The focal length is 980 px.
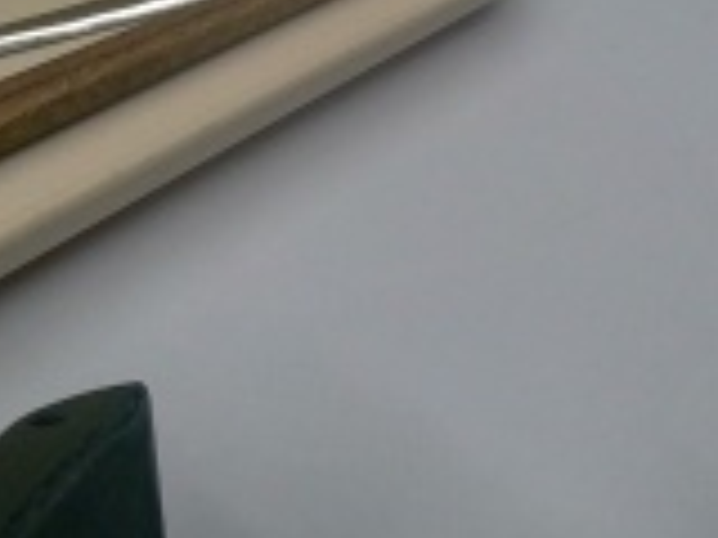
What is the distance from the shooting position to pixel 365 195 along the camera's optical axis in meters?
0.177

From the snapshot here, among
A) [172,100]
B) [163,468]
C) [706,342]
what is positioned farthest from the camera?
[172,100]

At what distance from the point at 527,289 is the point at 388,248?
0.025 meters

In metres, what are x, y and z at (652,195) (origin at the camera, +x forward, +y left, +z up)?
(0.187, -0.057, 0.014)

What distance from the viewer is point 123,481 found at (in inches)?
3.28

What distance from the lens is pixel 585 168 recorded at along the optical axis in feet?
0.624

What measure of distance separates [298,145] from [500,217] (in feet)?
0.129

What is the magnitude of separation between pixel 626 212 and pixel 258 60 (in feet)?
0.252

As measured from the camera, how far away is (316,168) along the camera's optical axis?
0.593 ft

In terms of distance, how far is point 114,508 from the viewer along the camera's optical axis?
0.267 ft

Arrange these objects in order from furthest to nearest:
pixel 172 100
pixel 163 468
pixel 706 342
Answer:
1. pixel 172 100
2. pixel 706 342
3. pixel 163 468

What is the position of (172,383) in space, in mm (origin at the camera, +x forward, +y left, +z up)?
(144, 26, -17)

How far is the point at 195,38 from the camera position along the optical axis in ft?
0.621

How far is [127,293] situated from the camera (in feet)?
0.509

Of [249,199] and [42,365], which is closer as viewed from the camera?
[42,365]

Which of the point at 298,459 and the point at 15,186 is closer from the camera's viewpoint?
the point at 298,459

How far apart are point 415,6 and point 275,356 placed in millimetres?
86

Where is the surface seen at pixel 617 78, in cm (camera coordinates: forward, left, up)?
(21.3, -5.7, 4.2)

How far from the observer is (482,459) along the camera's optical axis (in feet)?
0.460

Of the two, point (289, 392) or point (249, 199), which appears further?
point (249, 199)

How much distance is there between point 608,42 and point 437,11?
0.046m

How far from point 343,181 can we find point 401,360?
0.042m

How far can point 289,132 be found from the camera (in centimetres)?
18.6
